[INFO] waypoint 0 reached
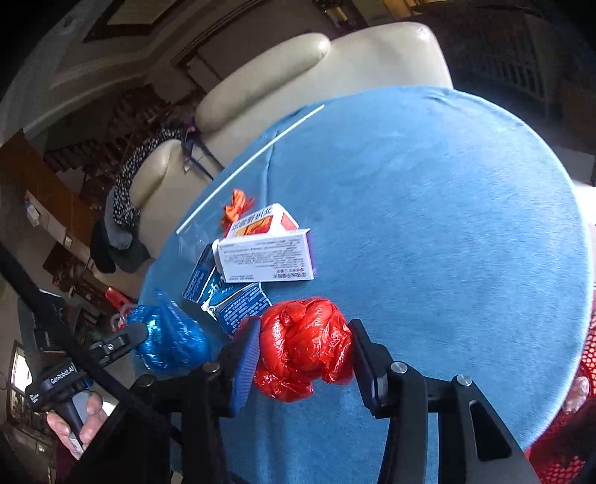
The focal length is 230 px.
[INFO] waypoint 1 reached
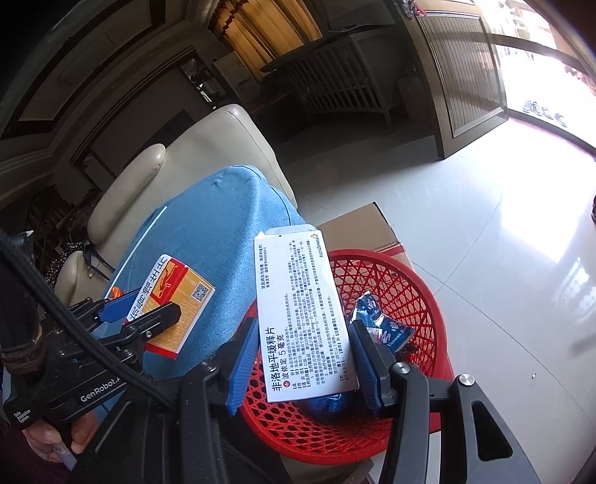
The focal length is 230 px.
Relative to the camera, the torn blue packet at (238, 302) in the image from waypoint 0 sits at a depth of 21.1 cm.
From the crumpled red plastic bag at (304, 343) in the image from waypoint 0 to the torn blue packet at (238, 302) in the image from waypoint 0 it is 12.5 cm.
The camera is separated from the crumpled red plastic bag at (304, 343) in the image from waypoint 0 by 10.2 cm.
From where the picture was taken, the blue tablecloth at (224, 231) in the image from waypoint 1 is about 36.2 cm away.
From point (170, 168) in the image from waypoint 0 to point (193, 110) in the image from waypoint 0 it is 300.9 cm.
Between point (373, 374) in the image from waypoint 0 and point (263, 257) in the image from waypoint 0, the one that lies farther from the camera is point (263, 257) in the image from waypoint 0.
